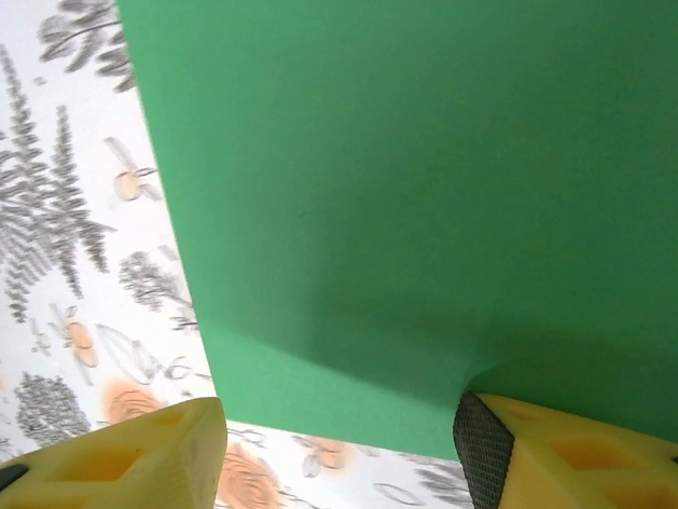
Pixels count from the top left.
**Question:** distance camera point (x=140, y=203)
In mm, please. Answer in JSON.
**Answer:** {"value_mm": 116}

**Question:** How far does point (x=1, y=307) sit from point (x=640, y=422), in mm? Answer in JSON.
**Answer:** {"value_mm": 212}

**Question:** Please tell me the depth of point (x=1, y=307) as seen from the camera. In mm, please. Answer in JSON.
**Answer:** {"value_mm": 168}

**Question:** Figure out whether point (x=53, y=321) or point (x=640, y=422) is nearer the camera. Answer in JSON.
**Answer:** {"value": "point (x=640, y=422)"}

